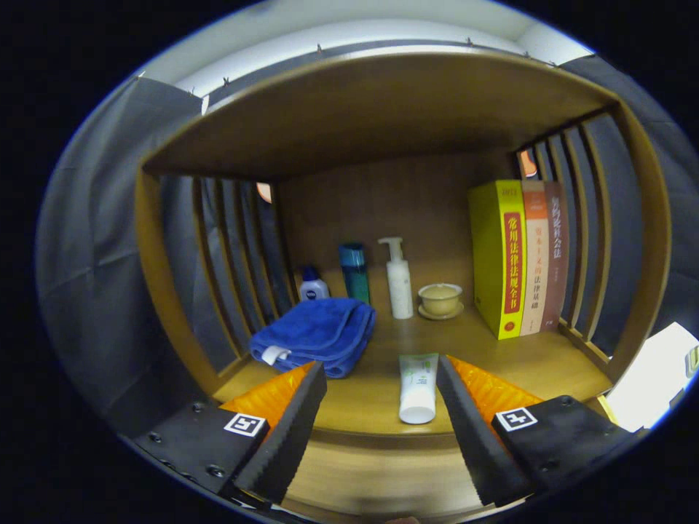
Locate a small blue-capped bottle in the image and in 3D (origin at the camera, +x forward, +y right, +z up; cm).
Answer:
(313, 285), at (50.7, -7.8, -5.7)

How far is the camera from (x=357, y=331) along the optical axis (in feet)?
1.098

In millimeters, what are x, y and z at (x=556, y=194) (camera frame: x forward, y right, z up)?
(230, 287, 117)

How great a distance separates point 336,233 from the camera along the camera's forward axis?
1.654ft

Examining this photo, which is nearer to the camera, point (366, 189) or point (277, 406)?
point (277, 406)

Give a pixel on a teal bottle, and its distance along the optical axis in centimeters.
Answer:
(354, 270), 46.6 centimeters

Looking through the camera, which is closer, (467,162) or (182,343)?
(182,343)

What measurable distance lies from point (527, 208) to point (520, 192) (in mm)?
28

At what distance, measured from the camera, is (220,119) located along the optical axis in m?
0.181

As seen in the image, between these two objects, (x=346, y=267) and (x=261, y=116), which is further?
(x=346, y=267)

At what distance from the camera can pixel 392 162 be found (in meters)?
0.437

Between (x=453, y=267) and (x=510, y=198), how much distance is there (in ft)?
0.738

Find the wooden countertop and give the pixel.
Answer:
(359, 407)

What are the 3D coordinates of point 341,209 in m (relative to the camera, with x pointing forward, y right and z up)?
(0.489, -0.018, 0.126)

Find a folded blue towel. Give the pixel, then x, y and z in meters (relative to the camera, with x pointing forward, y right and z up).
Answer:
[316, 334], at (0.338, -0.051, -0.122)

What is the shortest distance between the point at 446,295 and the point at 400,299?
9.3 centimetres

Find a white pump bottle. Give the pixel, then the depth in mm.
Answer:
(400, 277), 440 mm

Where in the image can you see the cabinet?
[374, 480]

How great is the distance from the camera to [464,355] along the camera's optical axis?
0.291m

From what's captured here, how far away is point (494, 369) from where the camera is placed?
0.787 ft

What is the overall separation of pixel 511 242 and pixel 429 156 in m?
0.263

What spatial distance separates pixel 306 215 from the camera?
0.515 metres

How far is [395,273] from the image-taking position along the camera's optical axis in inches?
17.38
